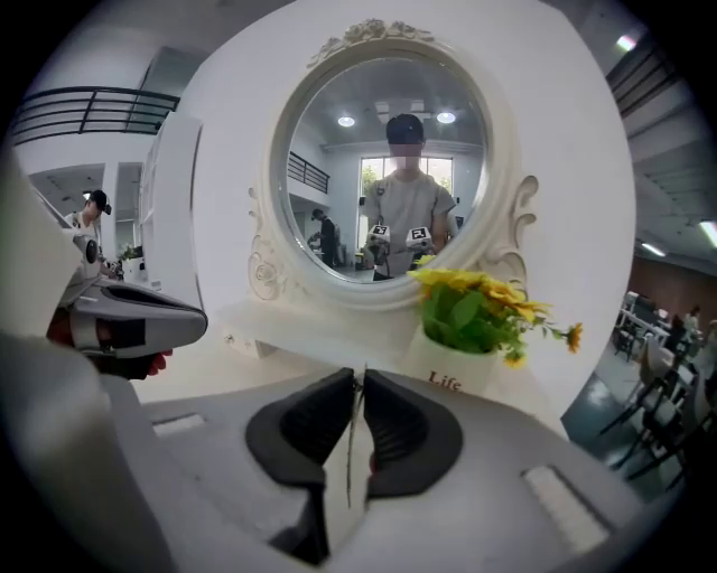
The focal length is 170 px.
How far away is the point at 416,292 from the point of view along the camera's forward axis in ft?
0.916

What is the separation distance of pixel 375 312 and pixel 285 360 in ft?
0.810

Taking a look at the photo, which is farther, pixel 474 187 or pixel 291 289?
pixel 291 289

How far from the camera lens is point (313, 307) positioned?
398mm

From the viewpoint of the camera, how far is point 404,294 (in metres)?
0.289

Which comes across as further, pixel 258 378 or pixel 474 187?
pixel 258 378

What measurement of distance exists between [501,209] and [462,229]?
0.070 m

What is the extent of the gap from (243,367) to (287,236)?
32.1 cm

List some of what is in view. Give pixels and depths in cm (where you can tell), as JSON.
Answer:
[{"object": "mirror", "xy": [385, 180]}, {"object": "sunflower pot", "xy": [455, 376], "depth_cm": 16.5}]

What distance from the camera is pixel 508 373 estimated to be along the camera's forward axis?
21.0cm

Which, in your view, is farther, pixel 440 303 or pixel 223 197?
pixel 223 197

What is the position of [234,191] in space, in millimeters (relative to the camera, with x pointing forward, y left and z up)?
(395, 371, 285)

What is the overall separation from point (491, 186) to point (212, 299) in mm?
1204

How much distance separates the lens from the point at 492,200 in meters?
0.202

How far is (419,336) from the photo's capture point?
0.208 m

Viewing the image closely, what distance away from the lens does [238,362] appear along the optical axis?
33.5cm

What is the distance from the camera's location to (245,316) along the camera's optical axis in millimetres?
375

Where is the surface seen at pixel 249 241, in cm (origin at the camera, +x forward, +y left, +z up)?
(41.5, 30.8, 13.0)
